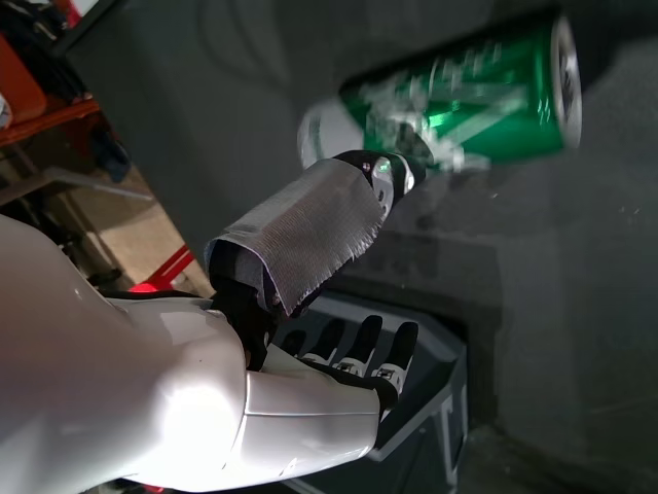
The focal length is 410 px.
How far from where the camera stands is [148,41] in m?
0.290

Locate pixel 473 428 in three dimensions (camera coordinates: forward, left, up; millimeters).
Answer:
(378, -133, -169)

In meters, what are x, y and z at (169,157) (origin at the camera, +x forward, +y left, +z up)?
(0.360, 0.146, 0.082)

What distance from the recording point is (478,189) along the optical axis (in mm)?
229

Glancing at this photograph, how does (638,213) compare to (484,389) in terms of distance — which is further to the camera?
(484,389)

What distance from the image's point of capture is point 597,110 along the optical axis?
6.95 inches

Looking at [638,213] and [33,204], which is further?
[33,204]

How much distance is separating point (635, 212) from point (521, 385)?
168 mm

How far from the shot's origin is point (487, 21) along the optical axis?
17.8 cm

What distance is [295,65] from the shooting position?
241 millimetres

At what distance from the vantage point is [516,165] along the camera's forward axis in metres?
0.209

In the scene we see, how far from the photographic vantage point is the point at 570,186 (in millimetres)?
202

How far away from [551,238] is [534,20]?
112 mm

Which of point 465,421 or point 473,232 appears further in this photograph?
point 465,421

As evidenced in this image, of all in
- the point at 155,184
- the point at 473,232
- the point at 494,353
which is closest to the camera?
the point at 473,232

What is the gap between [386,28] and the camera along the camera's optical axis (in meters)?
0.202

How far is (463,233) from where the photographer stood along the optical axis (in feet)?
0.827

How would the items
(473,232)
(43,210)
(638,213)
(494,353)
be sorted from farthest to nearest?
1. (43,210)
2. (494,353)
3. (473,232)
4. (638,213)

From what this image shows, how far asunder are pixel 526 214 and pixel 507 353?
122mm

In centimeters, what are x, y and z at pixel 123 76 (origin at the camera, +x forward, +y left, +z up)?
(32.6, 17.0, 14.1)

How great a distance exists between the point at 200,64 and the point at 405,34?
0.151 metres

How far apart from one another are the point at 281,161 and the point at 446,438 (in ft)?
0.775

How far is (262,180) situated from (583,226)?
0.718ft
